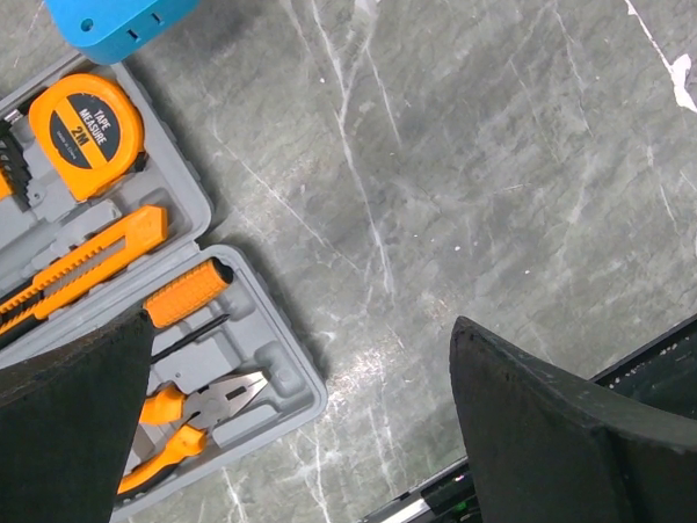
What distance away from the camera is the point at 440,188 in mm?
298

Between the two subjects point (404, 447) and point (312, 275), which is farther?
point (404, 447)

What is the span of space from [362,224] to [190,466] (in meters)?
0.191

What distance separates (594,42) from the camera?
11.10 inches

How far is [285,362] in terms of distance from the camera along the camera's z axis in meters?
0.312

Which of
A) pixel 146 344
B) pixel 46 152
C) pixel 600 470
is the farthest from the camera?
pixel 46 152

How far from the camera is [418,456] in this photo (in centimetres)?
33.2

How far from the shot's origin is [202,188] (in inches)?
11.12

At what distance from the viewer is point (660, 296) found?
1.013 feet

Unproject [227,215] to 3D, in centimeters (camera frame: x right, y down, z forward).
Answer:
(-7.4, -2.8, 30.3)

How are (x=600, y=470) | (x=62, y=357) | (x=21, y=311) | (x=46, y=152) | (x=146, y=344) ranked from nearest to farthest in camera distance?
(x=600, y=470)
(x=62, y=357)
(x=146, y=344)
(x=46, y=152)
(x=21, y=311)

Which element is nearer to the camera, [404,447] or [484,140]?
[484,140]

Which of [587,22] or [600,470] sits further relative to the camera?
[587,22]

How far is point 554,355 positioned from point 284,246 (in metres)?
0.181

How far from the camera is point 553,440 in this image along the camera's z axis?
8.4 cm

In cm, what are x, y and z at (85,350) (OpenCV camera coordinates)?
(-5.7, 1.9, 10.4)

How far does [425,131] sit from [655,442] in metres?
0.249

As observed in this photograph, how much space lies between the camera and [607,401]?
8.7cm

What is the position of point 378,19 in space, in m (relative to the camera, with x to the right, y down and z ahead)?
(0.016, -0.135, 0.280)

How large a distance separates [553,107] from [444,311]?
5.23 inches

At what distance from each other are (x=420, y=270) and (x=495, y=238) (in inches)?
1.90

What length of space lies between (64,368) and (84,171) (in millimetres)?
214

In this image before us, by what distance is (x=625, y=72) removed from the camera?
285 mm
